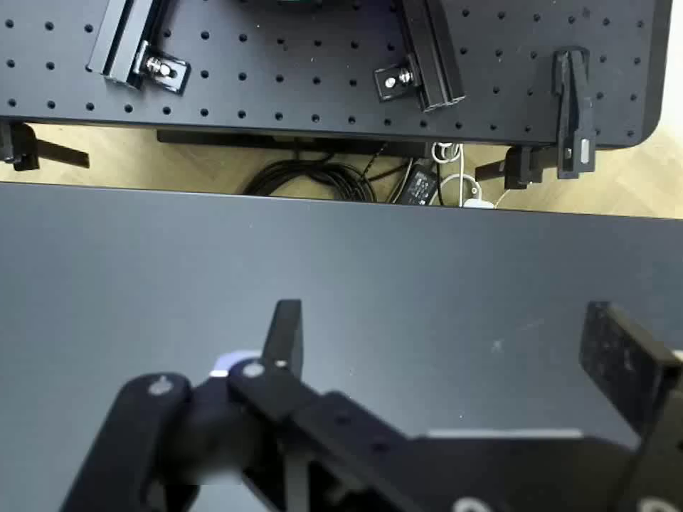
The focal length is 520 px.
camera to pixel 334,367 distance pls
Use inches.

18.2 inches from the camera.

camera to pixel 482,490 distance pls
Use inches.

2.9 inches from the camera.

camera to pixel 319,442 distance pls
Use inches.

3.4 inches from the camera.

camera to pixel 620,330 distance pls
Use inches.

5.4 inches from the camera.

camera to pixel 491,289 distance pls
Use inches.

18.2 inches from the camera.

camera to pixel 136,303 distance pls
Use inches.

17.6 inches from the camera.

